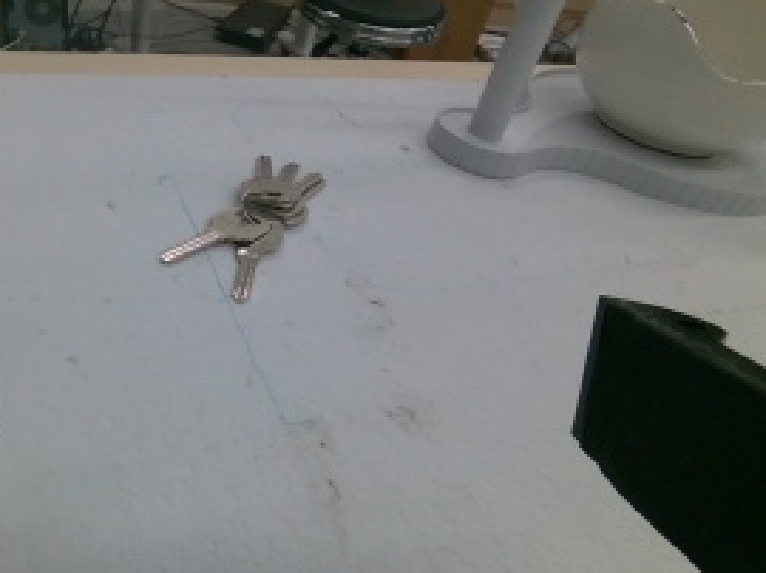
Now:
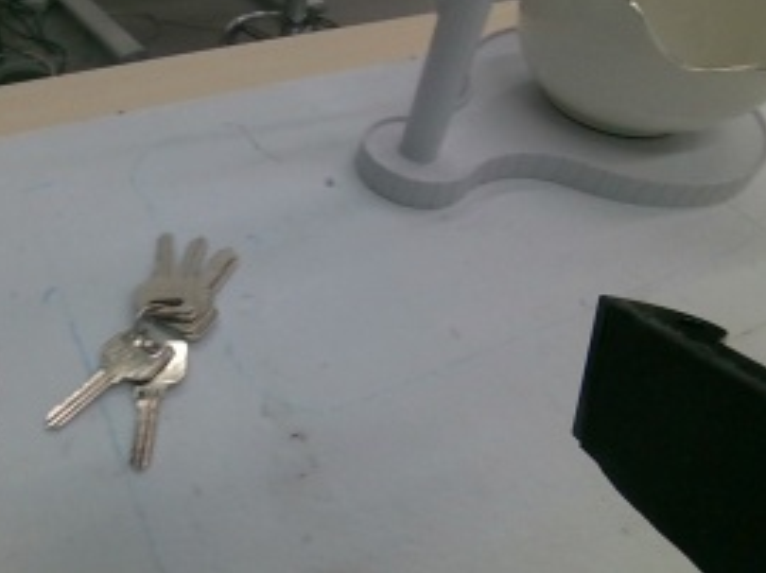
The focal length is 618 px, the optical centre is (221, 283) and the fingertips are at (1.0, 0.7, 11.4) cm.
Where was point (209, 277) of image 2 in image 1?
[302, 187]
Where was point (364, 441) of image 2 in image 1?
[434, 315]
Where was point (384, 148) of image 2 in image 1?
[454, 127]
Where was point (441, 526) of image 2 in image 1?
[502, 382]
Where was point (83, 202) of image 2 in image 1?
[193, 126]
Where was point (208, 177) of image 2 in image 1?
[300, 127]
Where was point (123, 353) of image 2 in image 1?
[227, 222]
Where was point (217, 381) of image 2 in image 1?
[307, 256]
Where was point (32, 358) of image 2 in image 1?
[148, 216]
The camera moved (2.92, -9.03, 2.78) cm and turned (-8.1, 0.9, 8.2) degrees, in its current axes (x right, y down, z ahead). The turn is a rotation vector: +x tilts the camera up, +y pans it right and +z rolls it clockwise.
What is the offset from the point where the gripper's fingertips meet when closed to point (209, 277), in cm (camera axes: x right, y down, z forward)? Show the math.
Match in image 1: (302, 187)
Lens distortion: small
Without the rotation = (302, 187) rotated by (8.1, -0.9, -8.2) degrees = (273, 85)
Disparity in y = 85 − 277 = -192 px
Pixels from centre = 85 − 283 = -198 px
Depth = (focal length × move down − pixels from centre × move ahead) / disparity = (618 × (-9.03) − (-198) × 2.78) / (-192) = (-5580.54 − (-550.44)) / (-192) = -5030.1 / (-192) = 26.2 cm
Right of the camera = (x − centre x) × depth / focal length = (209 − 221) × 26.2 / 618 = -0.5 cm
Down from the camera = (y − centre y) × depth / focal length = (277 − 283) × 26.2 / 618 = -0.3 cm
Offset = (right, down, depth) − fingertips = (-0.5, -0.3, 26.2) − (1.0, 0.7, 11.4) = (-1.5, -1.0, 14.8) cm
Between the fingers? no
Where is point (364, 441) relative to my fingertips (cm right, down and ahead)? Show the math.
Match in image 1: (434, 315)
Lens distortion: small
Without the rotation = (434, 315) rotated by (8.1, -0.9, -8.2) degrees = (421, 198)
Disparity in y = 198 − 441 = -243 px
Pixels from centre = 198 − 283 = -85 px
Depth = (focal length × move down − pixels from centre × move ahead) / disparity = (618 × (-9.03) − (-85) × 2.78) / (-243) = (-5580.54 − (-236.3)) / (-243) = -5344.24 / (-243) = 22.0 cm
Right of the camera = (x − centre x) × depth / focal length = (364 − 221) × 22.0 / 618 = 5.1 cm
Down from the camera = (y − centre y) × depth / focal length = (441 − 283) × 22.0 / 618 = 5.6 cm
Offset = (right, down, depth) − fingertips = (5.1, 5.6, 22.0) − (1.0, 0.7, 11.4) = (4.1, 4.9, 10.6) cm
Between the fingers? no
